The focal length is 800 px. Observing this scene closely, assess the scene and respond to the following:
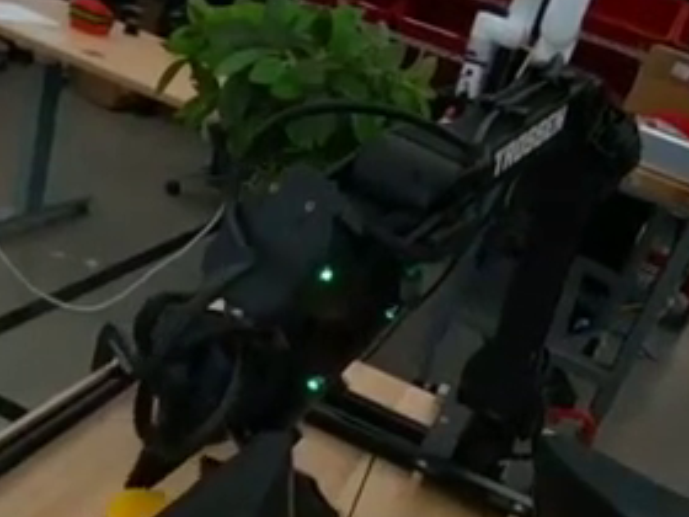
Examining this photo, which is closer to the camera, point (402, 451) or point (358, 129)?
point (358, 129)

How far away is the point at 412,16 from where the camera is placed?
144.32 inches

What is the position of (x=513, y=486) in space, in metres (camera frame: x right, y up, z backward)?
(0.178, -0.240, -0.821)

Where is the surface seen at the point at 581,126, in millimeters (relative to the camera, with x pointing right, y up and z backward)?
(166, 91, -566)

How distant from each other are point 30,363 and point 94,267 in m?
0.663

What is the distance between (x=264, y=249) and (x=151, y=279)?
2.526 m

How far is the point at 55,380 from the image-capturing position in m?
2.112

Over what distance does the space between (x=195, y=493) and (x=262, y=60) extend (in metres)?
0.539

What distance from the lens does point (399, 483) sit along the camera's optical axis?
803 mm

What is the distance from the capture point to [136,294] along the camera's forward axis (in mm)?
2696

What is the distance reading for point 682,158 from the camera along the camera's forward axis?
226.8 centimetres

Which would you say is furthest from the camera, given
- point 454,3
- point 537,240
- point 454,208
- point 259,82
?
point 454,3

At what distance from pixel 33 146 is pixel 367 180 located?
265.0cm

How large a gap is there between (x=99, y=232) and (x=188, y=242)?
350 mm

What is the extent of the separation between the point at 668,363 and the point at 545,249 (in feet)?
9.650

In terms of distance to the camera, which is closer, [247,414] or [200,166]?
[247,414]

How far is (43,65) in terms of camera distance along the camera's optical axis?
8.914 ft

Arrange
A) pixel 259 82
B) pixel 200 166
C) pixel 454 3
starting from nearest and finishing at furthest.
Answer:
pixel 259 82 → pixel 454 3 → pixel 200 166

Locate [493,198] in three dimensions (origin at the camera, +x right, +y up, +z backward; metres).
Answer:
(0.085, 0.034, -0.461)

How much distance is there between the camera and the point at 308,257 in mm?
375

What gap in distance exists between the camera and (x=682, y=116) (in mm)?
2850

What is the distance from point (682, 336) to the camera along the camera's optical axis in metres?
3.673
